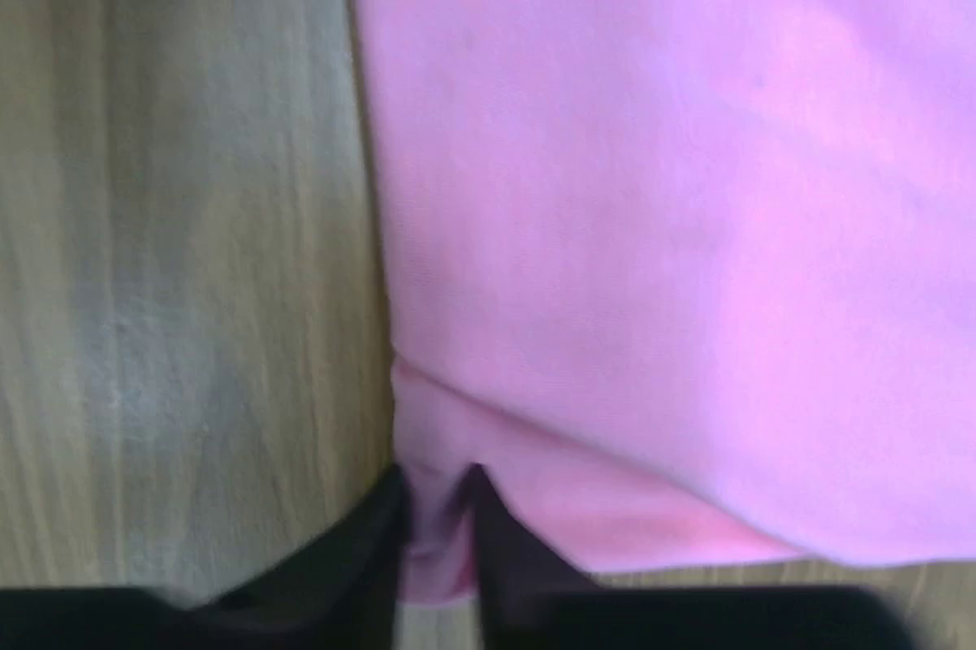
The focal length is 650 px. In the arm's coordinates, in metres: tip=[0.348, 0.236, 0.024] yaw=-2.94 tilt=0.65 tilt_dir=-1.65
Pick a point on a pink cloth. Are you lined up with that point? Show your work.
Pink cloth: at (680, 220)
Going straight down, the gripper lands at: (436, 477)
Offset right in the picture ~ 0.056 m
Offset up in the picture ~ 0.057 m
Picture right, in the arm's axes = (cos(yaw), sin(yaw)) = (cos(-2.94), sin(-2.94)) = (-0.980, -0.200)
Picture up, in the arm's axes = (-sin(yaw), cos(yaw)) = (0.200, -0.980)
Move = offset right * picture right + offset up * picture up = 0.056 * (-0.980, -0.200) + 0.057 * (0.200, -0.980) = (-0.043, -0.067) m
Target = tip + move = (0.348, 0.236) + (-0.043, -0.067) = (0.305, 0.169) m
Length of the move = sqrt((-0.043)**2 + (-0.067)**2) = 0.080 m
Lined up (within 0.02 m)? 0.080 >= 0.02, so no
